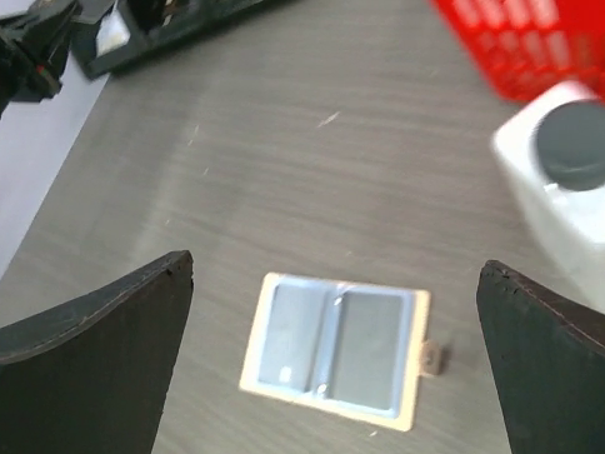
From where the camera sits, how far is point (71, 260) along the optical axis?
0.639 meters

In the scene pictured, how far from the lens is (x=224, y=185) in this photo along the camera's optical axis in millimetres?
538

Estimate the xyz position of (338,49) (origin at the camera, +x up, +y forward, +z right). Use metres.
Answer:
(0.189, 0.513, 0.038)

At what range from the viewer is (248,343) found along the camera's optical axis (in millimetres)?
453

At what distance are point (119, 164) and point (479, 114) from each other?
1.521 feet

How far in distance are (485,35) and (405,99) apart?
0.142m

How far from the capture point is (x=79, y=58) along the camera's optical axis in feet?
2.297

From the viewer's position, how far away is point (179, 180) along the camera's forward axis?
580 mm

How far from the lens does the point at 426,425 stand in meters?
0.348

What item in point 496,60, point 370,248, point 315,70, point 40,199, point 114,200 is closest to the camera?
point 496,60

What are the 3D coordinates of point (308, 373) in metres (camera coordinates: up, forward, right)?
(-0.121, 0.410, 0.005)

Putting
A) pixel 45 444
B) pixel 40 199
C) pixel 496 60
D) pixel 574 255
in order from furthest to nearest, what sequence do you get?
1. pixel 40 199
2. pixel 496 60
3. pixel 574 255
4. pixel 45 444

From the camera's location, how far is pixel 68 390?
8.8 centimetres

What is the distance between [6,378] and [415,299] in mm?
336

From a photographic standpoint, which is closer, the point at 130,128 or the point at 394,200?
the point at 394,200

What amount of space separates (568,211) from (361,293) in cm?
23.4

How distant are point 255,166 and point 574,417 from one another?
458 mm

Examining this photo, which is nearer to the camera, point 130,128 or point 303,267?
point 303,267

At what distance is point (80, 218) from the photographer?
66.1 cm

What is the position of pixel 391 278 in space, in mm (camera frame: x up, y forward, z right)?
(-42, 398, 73)

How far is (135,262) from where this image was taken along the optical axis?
573 mm

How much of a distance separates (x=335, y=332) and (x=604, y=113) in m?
0.281

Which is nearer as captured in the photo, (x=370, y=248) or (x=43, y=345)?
(x=43, y=345)
